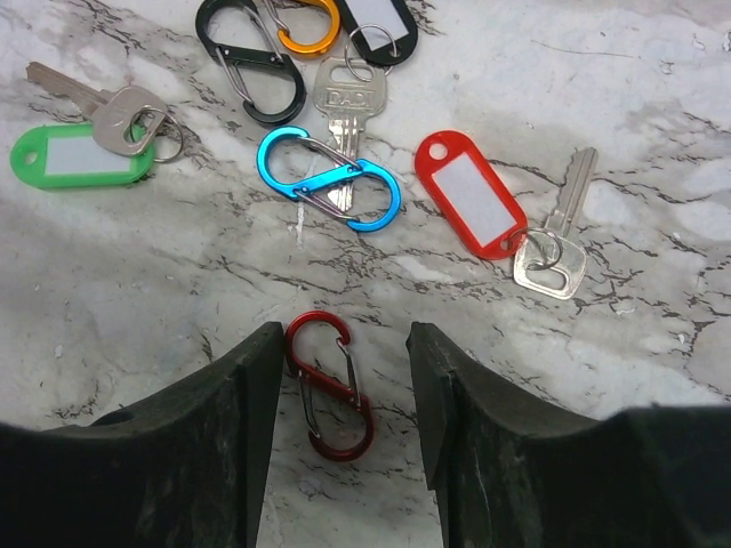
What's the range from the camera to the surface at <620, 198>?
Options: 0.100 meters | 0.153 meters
0.153 meters
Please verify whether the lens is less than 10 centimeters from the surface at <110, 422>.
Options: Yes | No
Yes
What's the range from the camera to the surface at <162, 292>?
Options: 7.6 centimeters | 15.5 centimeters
15.5 centimeters
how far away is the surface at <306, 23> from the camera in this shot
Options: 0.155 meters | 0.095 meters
0.155 meters
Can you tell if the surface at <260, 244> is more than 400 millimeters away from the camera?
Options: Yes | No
No
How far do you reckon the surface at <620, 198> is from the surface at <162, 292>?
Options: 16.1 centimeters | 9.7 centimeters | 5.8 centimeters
16.1 centimeters
